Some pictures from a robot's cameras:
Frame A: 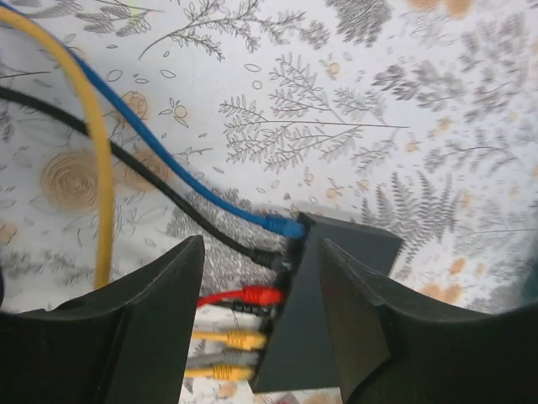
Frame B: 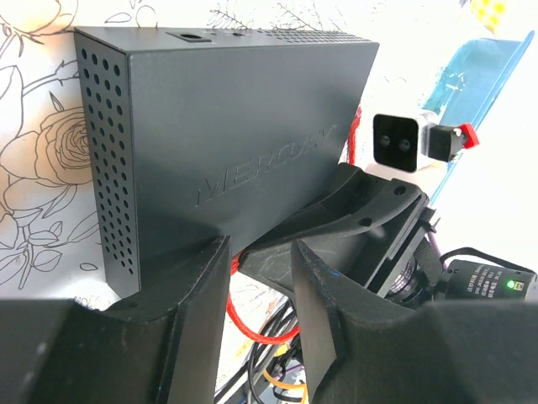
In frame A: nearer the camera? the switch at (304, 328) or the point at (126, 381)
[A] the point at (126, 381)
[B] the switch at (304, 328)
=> A
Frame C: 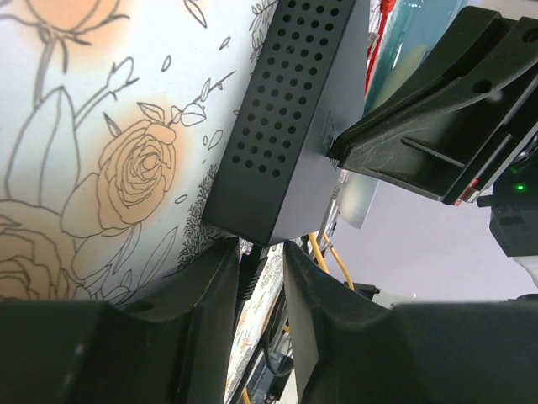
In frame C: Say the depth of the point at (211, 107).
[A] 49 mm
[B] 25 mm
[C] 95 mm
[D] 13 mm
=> C
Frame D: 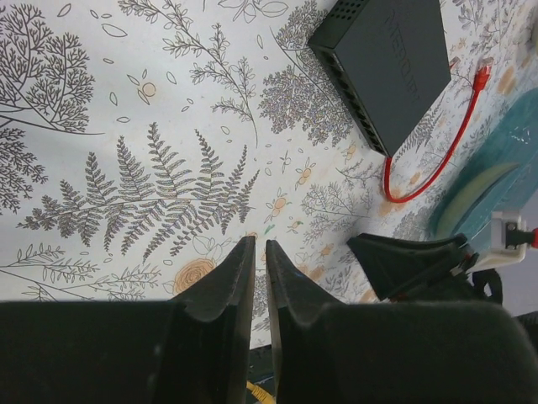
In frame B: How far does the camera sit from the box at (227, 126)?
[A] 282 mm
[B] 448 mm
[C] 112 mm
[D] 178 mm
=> C
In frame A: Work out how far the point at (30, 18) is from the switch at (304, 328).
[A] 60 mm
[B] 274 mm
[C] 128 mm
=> B
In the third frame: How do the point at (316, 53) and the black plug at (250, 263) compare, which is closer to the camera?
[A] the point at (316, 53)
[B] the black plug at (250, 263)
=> A
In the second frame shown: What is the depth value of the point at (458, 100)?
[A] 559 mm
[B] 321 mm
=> A
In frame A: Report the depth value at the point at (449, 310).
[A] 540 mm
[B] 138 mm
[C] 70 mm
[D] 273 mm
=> C
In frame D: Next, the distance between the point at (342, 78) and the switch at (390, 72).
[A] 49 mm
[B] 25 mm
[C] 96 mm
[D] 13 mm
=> A
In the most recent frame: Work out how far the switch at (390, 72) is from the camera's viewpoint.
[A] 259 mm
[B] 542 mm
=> A
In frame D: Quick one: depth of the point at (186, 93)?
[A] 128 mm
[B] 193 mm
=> B
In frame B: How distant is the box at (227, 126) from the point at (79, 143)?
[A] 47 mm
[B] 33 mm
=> A
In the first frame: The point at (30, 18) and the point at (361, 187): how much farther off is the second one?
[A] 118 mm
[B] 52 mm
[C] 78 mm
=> A
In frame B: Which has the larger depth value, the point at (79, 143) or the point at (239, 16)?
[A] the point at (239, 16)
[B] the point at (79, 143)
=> A
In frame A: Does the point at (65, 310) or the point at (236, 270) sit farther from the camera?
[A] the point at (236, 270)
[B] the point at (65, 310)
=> A
